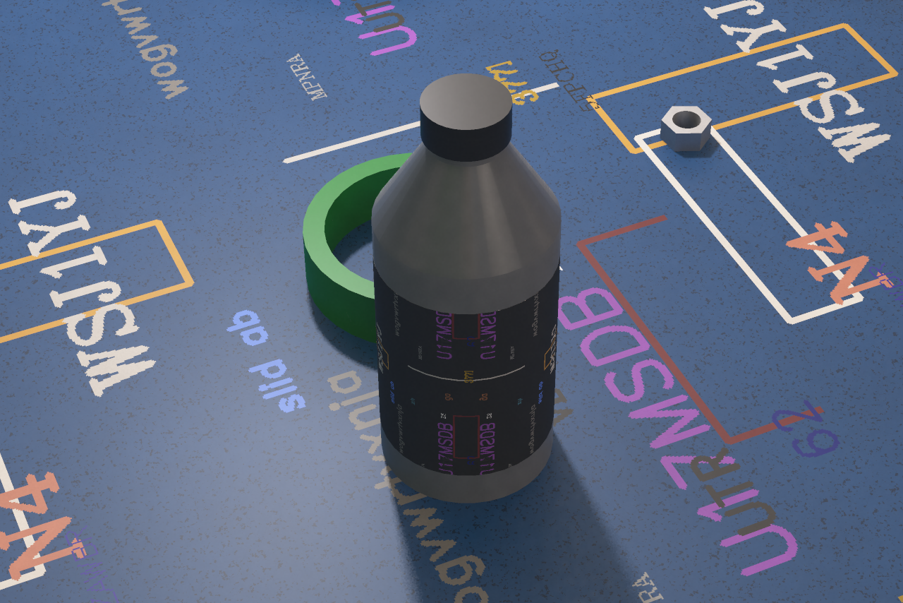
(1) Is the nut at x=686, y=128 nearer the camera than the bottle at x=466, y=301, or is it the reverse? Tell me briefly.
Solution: The bottle is in front.
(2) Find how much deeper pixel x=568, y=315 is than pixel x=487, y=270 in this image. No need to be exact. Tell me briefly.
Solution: 148 mm, approximately.
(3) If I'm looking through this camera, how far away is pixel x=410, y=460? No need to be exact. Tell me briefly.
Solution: Its depth is about 730 mm.
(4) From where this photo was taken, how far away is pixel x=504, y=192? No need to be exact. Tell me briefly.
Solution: Its depth is about 658 mm.
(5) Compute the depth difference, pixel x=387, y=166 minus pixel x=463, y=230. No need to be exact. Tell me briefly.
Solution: It's 183 mm deeper.
